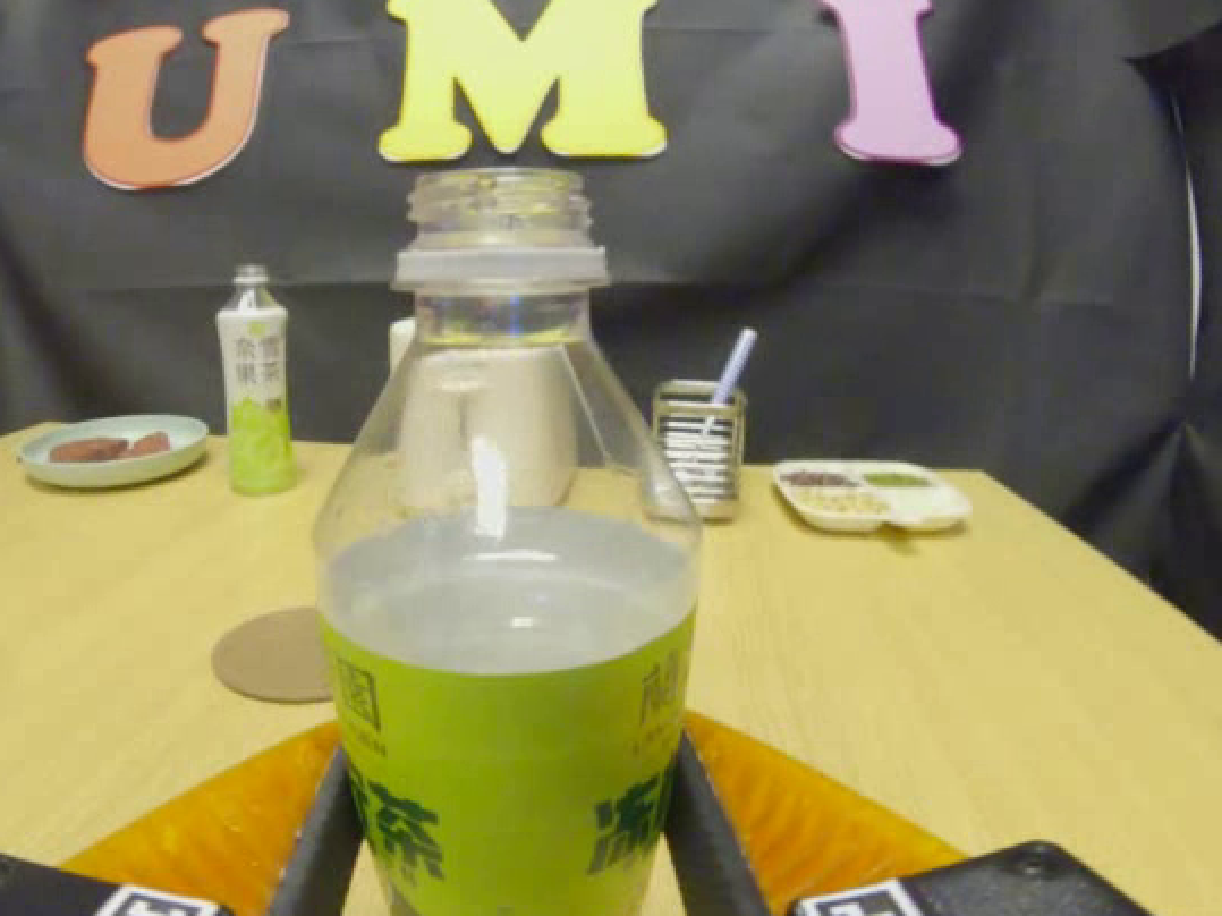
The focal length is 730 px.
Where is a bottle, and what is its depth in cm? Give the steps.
Pixel: (511, 520)
Endpoints: (320, 598), (694, 598)
Size in pixels = 694 − 320 = 374 px
Real size ≈ 5.5 cm
Depth = focal length × real size ÷ size in pixels = 730 × 5.5 ÷ 374 = 10.7 cm
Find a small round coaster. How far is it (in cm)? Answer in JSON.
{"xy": [270, 656], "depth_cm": 33.5}
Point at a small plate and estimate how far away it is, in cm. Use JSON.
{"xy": [78, 475], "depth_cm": 58.3}
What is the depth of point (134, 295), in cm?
85.1
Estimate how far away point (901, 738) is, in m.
0.260
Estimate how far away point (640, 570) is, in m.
0.099
